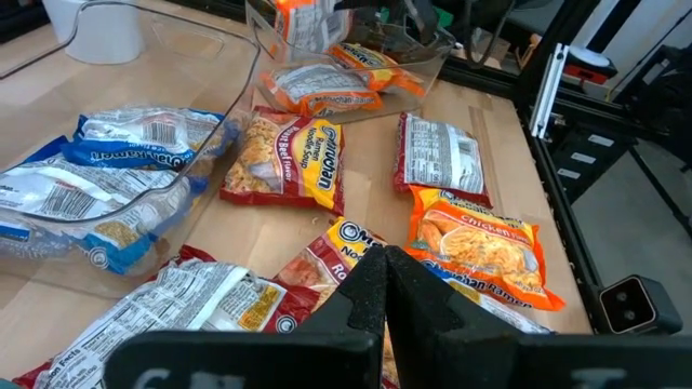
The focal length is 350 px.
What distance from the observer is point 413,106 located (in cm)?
52.8

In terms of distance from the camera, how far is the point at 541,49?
0.58 metres

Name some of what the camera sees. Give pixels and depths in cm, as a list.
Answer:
- red-brown packets (288, 162): 33.9 cm

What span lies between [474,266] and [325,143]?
19.3cm

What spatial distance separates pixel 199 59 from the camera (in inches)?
19.83

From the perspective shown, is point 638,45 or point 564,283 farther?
point 638,45

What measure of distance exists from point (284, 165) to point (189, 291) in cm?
14.3

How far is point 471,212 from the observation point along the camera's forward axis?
1.112 feet

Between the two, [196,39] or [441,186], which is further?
[196,39]

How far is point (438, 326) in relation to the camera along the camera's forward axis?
6.0cm

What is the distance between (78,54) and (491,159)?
22.01 inches

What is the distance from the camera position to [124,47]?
447mm

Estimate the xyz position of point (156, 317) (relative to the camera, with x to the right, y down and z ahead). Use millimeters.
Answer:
(-124, 77, 223)

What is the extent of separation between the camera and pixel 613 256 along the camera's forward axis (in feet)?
5.52

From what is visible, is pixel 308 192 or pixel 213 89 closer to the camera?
pixel 308 192

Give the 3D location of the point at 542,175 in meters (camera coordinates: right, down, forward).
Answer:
(0.281, -0.033, 0.507)

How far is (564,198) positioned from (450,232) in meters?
0.25

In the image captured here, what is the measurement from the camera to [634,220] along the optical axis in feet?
6.33
